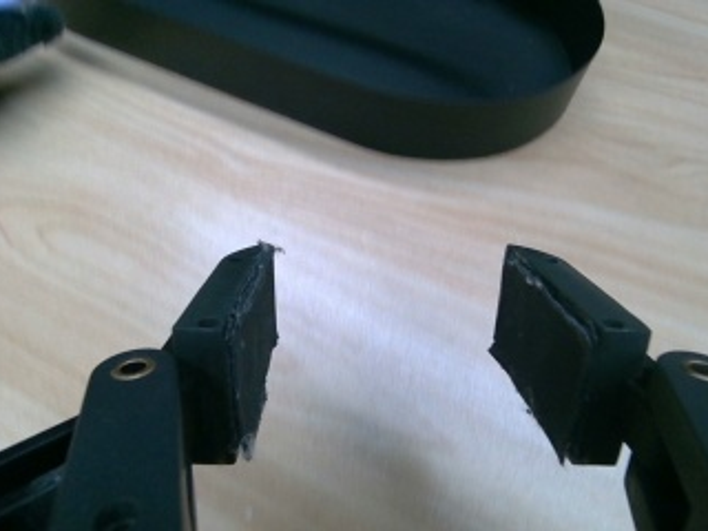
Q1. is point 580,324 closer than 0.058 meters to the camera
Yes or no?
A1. No

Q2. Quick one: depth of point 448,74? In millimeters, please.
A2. 226 millimeters or so.

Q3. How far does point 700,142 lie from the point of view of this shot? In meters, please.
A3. Maybe 0.215 meters.

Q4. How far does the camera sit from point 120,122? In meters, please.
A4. Roughly 0.196 meters from the viewpoint.

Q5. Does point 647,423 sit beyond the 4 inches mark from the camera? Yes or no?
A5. No

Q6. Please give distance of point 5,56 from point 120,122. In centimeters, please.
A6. My estimate is 4.6 centimeters.

